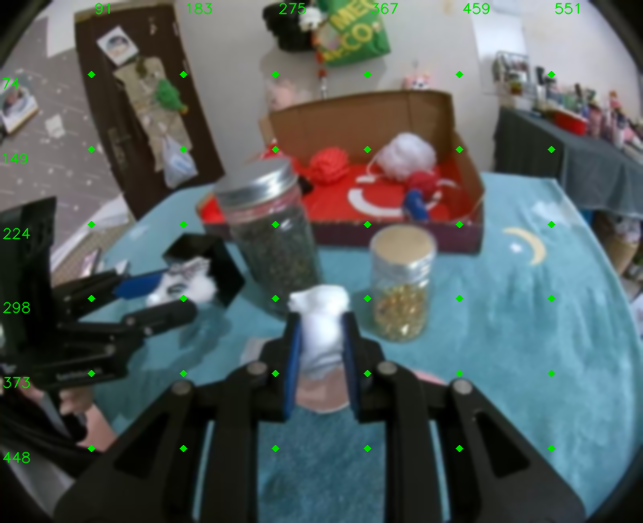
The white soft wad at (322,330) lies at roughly 10.8 centimeters from the camera.
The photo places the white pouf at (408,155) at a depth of 32.9 centimeters.
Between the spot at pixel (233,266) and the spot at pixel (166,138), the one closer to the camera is the spot at pixel (233,266).
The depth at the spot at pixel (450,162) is 35.4 centimeters.
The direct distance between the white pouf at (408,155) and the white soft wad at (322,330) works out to 31.5 centimeters.
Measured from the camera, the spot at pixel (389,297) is 14.7 centimeters away.
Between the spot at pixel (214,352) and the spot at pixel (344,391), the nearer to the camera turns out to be the spot at pixel (344,391).
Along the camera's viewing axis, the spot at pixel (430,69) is 84.6 centimeters out.
